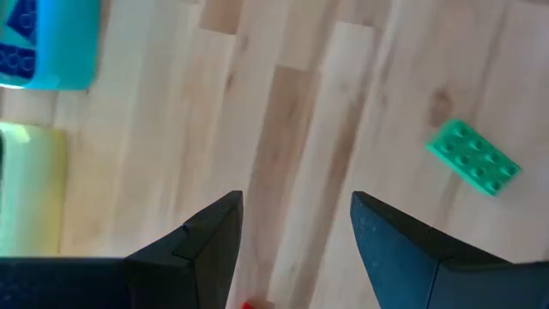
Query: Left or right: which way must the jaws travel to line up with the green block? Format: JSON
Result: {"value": "right"}
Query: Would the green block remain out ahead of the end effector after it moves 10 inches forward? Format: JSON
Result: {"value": false}
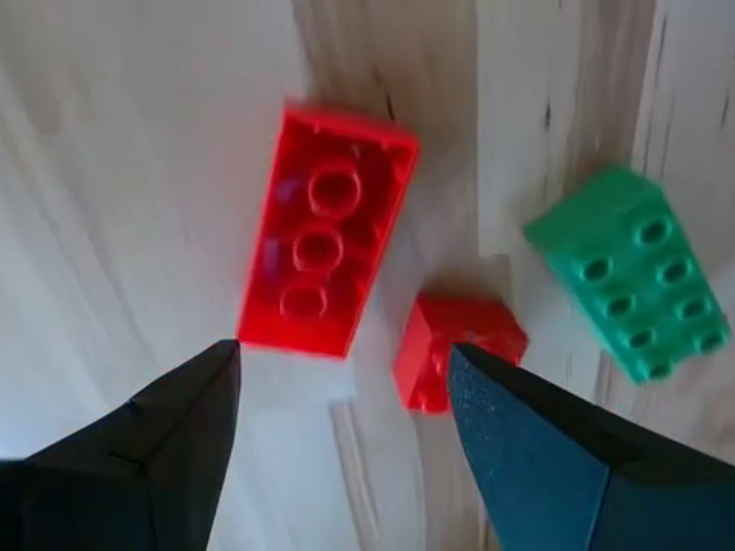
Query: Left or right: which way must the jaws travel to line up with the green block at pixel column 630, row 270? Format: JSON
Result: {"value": "right"}
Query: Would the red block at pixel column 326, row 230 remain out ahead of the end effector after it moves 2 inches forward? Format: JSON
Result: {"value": false}
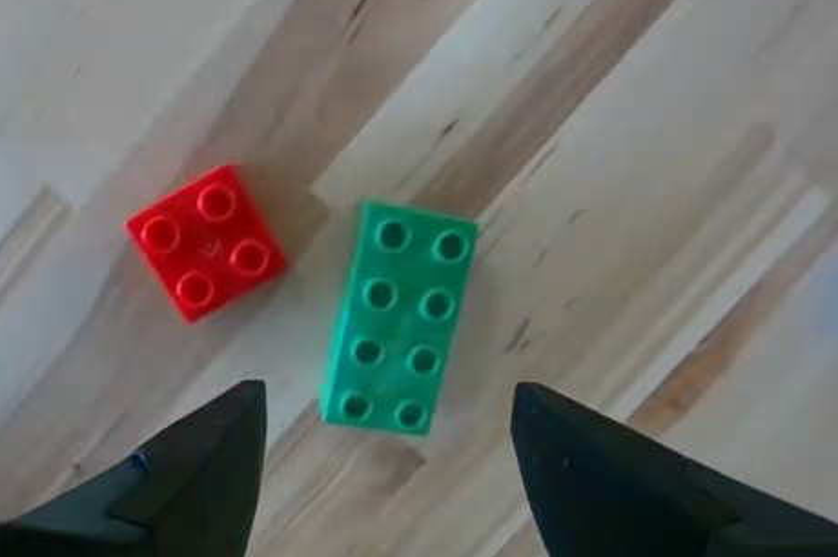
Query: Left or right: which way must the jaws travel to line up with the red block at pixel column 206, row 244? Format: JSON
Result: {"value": "left"}
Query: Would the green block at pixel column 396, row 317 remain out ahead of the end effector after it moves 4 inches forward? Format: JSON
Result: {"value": false}
